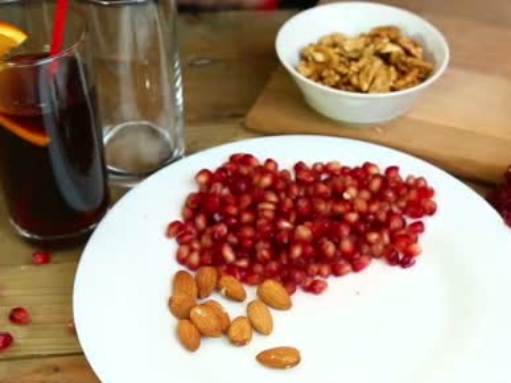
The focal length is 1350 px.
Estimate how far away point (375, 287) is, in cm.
76.3
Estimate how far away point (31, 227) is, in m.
0.775
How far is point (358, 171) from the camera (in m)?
0.813
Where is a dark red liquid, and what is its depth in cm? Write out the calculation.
Pixel: (56, 163)
Edges: (28, 56), (65, 235)
Size in the image = sqrt((65 - 28)**2 + (235 - 56)**2) = 183 px
Physical size ~ 10.1 cm
Distance from the camera = focal length * physical size / size in the image = 1350 * 10.1 / 183 = 74.5 cm
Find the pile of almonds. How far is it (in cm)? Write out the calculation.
Pixel: (221, 320)
Edges: (173, 292), (300, 354)
Size in the image = sqrt((300 - 173)**2 + (354 - 292)**2) = 141 px
Physical size ~ 7.6 cm
Distance from the camera = focal length * physical size / size in the image = 1350 * 7.6 / 141 = 72.8 cm
